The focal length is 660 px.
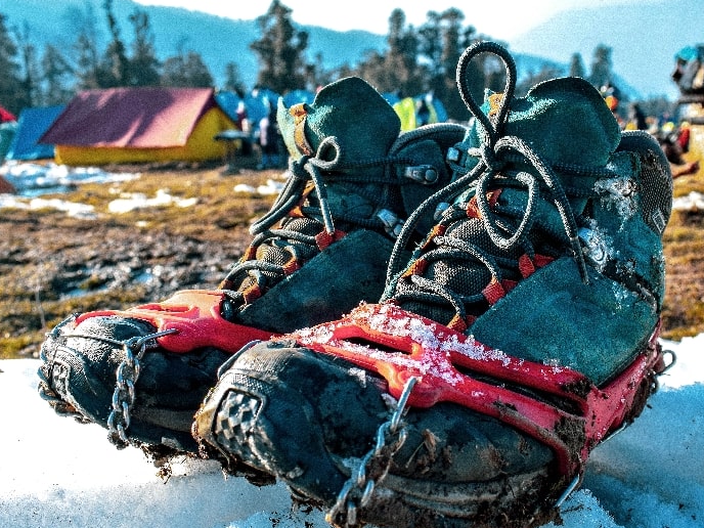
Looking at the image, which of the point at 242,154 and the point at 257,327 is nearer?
the point at 257,327

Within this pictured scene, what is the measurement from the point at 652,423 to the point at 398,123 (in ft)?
2.92

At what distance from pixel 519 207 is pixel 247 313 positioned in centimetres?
58

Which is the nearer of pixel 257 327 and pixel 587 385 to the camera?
pixel 587 385

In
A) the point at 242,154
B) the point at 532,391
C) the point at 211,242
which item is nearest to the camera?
the point at 532,391

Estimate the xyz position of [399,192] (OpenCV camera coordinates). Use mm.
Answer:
(111, -164, 1527)

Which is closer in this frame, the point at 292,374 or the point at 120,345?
the point at 292,374

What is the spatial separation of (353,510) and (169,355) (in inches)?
22.2

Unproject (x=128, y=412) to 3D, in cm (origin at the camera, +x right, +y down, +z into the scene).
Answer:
(-37, 25, 113)

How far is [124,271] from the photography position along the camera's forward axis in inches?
151

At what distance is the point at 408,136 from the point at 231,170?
10.7 meters

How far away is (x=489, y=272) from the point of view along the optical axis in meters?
1.14

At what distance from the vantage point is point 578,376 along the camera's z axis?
40.3 inches

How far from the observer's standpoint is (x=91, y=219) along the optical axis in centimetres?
605

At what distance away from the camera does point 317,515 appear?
1.09m

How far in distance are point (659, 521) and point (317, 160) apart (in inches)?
40.3

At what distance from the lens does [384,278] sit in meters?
1.48

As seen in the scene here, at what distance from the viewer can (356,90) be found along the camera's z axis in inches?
59.8

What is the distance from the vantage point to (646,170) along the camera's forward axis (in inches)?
50.7

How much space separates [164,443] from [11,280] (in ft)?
10.1

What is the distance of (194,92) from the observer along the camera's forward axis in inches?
661

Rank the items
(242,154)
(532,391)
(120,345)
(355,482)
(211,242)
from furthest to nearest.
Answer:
(242,154)
(211,242)
(120,345)
(532,391)
(355,482)

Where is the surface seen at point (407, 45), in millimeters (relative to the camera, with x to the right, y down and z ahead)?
(2703, -10534, 31884)
